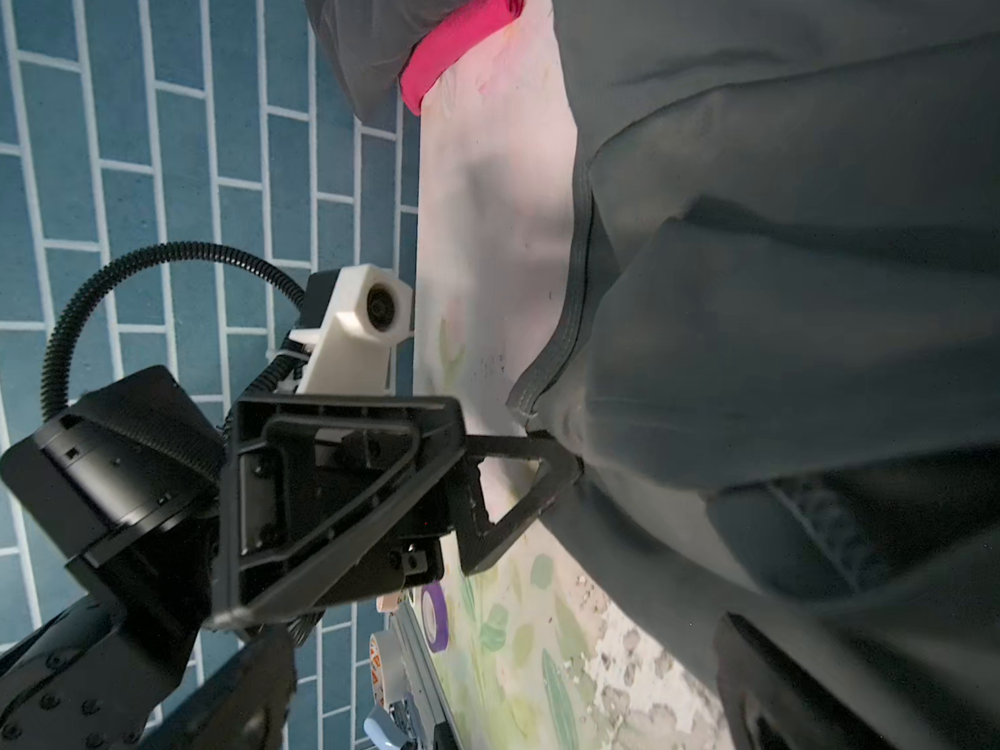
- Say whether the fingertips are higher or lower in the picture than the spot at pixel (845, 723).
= higher
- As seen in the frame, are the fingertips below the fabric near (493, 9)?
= yes
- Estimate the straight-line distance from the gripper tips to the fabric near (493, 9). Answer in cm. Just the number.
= 27
